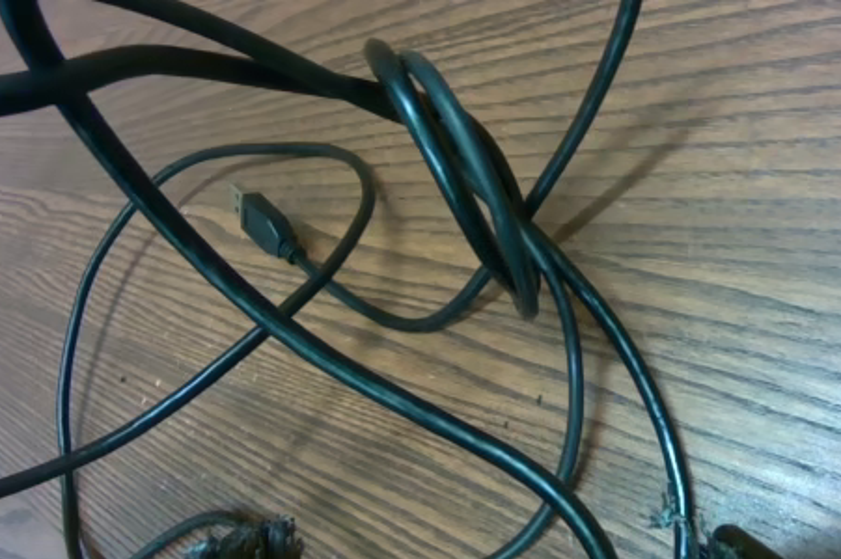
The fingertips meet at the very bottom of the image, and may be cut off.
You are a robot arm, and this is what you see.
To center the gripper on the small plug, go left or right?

left

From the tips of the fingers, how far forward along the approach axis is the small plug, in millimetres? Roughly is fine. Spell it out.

one hundred fifty-three millimetres

